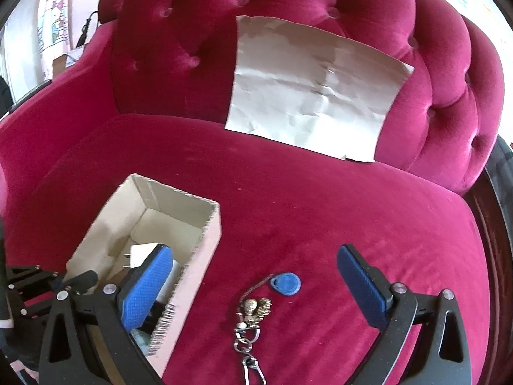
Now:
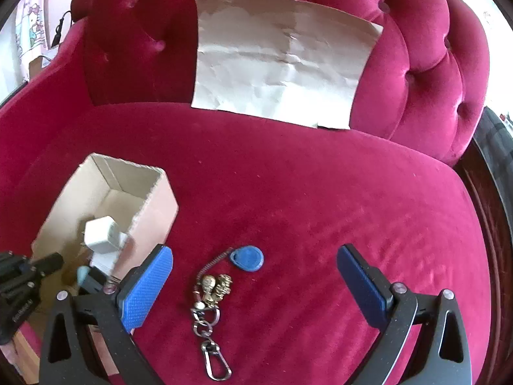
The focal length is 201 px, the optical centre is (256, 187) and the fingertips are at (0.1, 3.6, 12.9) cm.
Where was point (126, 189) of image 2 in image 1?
[166, 211]
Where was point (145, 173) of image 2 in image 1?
[196, 203]
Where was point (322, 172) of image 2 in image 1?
[351, 205]
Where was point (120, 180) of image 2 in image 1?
[162, 202]
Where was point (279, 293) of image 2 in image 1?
[312, 314]
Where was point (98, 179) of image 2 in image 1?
[136, 198]
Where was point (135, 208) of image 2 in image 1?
[181, 233]
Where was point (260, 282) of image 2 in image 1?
[296, 305]
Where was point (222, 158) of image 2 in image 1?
[261, 186]
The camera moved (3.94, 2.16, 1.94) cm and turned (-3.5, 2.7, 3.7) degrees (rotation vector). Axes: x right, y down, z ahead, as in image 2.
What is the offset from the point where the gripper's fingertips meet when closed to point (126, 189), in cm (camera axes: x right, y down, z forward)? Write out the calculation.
In image 1: (166, 211)
Lens distortion: too large to triangulate
Estimated depth ≈ 21.8 cm
Right of the camera ≈ -16.6 cm
Down from the camera ≈ 0.2 cm
From the fingertips = (right, down, depth) - fingertips = (-16.6, 0.2, 21.8) - (0.1, 3.6, 12.9) = (-16.7, -3.4, 8.9) cm
Between the fingers? no
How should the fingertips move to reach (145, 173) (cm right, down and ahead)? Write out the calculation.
In image 1: (196, 203)
Lens distortion: too large to triangulate
Estimated depth ≈ 18.1 cm
Right of the camera ≈ -11.2 cm
Down from the camera ≈ -1.5 cm
From the fingertips = (right, down, depth) - fingertips = (-11.2, -1.5, 18.1) - (0.1, 3.6, 12.9) = (-11.3, -5.1, 5.2) cm
Between the fingers? no
